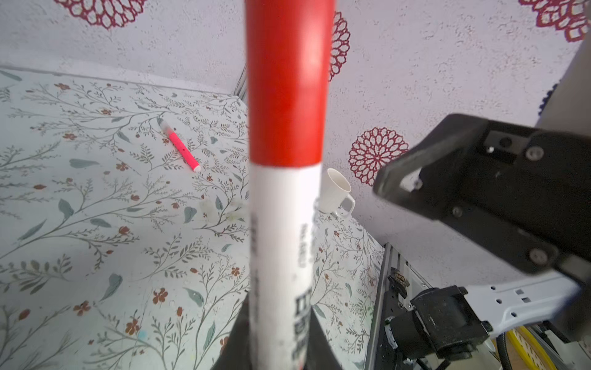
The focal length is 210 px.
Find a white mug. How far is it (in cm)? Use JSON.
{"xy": [335, 187], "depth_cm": 52.5}
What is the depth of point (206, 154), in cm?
46.3
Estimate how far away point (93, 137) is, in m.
0.337
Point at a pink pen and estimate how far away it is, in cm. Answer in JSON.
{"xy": [169, 131], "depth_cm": 42.9}
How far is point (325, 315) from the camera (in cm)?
35.7
